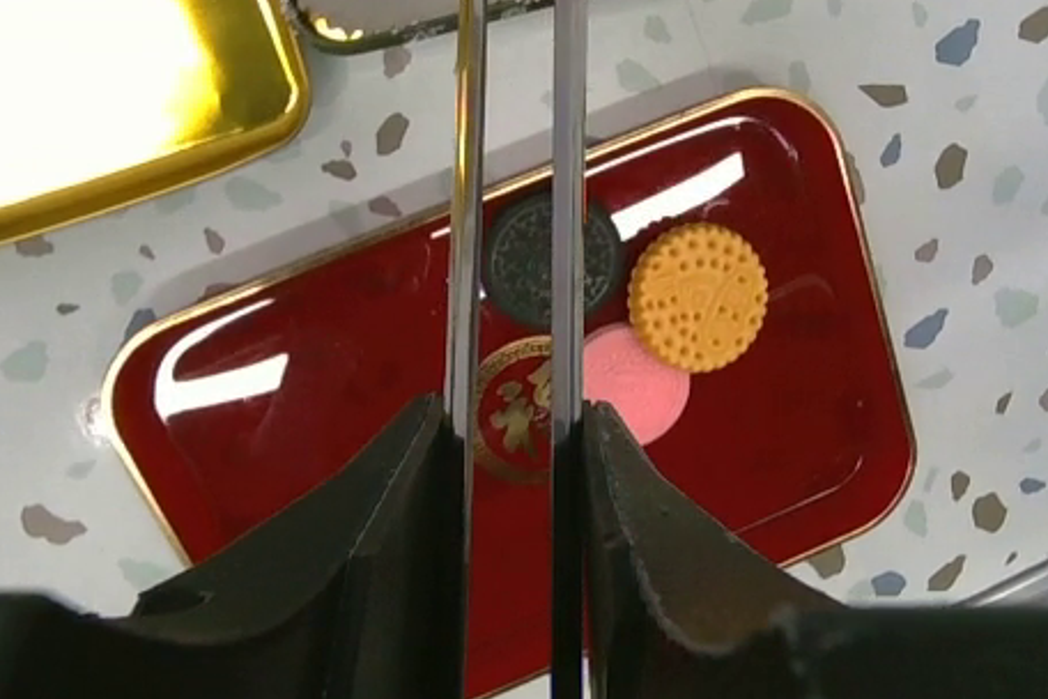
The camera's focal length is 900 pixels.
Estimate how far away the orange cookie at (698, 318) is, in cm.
29.4
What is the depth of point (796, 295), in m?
0.31
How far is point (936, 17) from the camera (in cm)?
29.9
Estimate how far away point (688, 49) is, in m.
0.29
